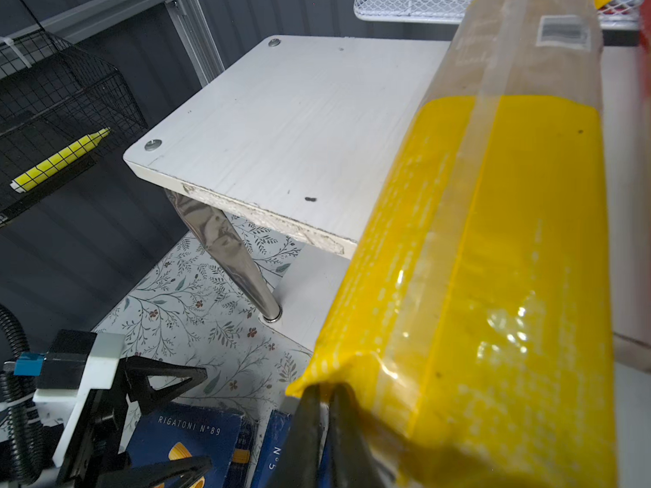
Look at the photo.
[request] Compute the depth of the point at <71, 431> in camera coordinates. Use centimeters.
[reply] ~21.8 cm.
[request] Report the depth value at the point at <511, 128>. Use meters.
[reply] ~0.118 m.
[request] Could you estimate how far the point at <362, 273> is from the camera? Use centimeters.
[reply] ~10.3 cm.
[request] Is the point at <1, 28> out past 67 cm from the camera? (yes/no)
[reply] No.
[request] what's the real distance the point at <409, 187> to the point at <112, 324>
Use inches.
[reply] ~25.1 in.
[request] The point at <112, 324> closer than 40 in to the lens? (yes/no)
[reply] Yes.
